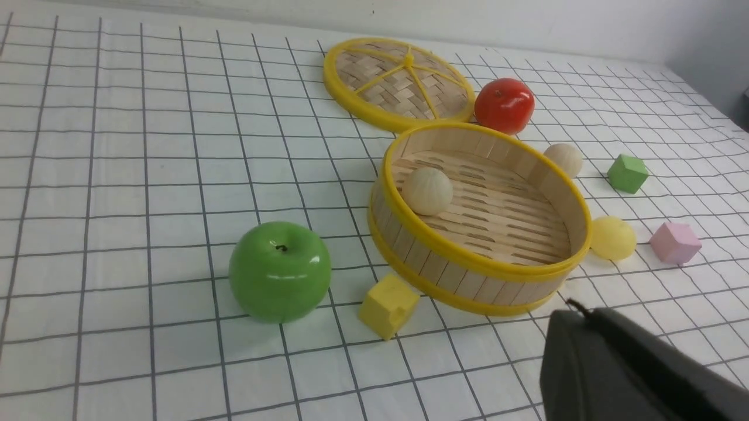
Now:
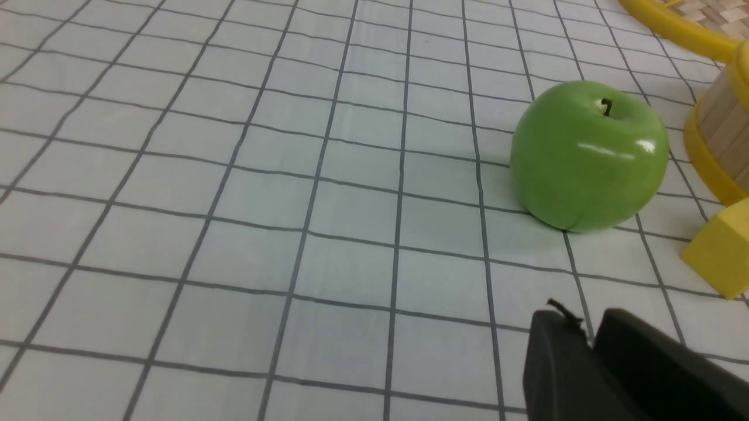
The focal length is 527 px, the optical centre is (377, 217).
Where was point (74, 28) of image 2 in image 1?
out of view
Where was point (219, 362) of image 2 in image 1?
out of view
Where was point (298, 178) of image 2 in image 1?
[63, 338]
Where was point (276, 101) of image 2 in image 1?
[32, 266]
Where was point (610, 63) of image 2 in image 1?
[316, 155]
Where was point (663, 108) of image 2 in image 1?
[353, 190]
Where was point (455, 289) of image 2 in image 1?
[201, 396]
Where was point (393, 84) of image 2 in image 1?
[136, 220]
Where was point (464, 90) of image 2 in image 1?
[199, 210]
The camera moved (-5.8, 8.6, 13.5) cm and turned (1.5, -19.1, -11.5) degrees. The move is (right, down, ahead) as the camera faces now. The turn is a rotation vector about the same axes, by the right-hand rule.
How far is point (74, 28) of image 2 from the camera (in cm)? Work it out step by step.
Same point in image 1: out of view, so can't triangulate
Estimated depth ≈ 37.1 cm
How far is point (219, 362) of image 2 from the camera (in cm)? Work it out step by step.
Same point in image 1: out of view, so can't triangulate
Estimated depth ≈ 21.5 cm
